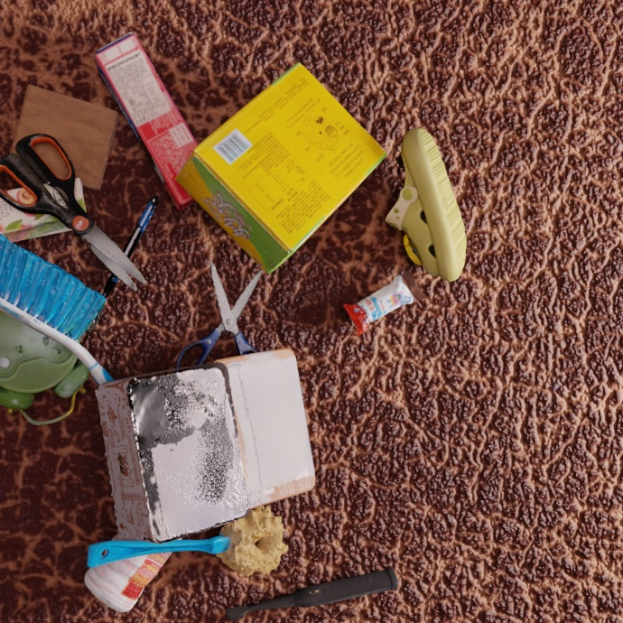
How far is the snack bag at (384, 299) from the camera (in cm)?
102.9
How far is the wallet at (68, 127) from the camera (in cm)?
100.2
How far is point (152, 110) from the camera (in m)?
0.966
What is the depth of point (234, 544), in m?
0.920
